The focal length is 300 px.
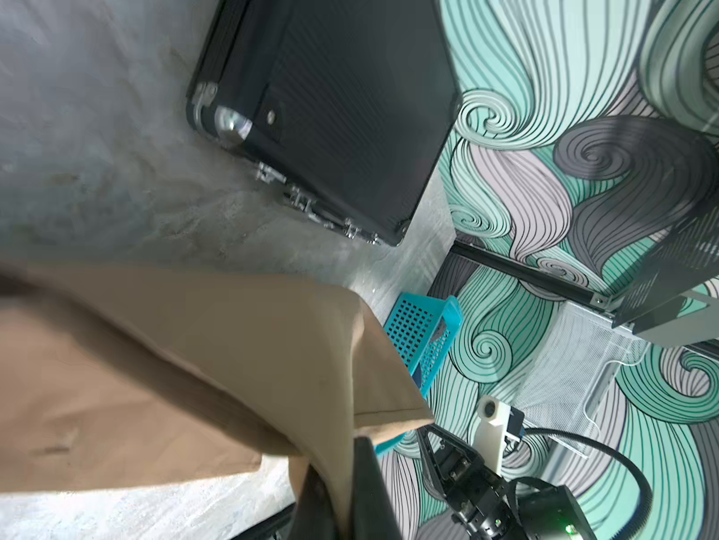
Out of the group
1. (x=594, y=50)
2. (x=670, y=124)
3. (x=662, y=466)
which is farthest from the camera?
(x=662, y=466)

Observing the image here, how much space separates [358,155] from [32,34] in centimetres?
21.4

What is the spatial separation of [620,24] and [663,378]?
71.2 cm

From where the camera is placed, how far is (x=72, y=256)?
17.9cm

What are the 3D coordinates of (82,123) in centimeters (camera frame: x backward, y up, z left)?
(-16.3, 7.9, 15.9)

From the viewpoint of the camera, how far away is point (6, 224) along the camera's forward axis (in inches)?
5.98

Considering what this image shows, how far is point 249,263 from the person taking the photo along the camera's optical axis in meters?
0.298

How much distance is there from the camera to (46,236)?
166mm

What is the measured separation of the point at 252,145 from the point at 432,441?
41.2 cm

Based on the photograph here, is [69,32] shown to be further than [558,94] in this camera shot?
No

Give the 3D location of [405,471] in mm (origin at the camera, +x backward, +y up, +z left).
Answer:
(-817, -508, -119)

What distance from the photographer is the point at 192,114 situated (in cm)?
19.1

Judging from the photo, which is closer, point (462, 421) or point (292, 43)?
point (292, 43)

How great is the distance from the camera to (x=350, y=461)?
76 millimetres

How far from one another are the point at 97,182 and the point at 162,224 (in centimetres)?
4.6

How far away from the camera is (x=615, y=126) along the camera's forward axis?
1.244ft

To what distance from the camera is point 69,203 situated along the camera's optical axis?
17.0 centimetres
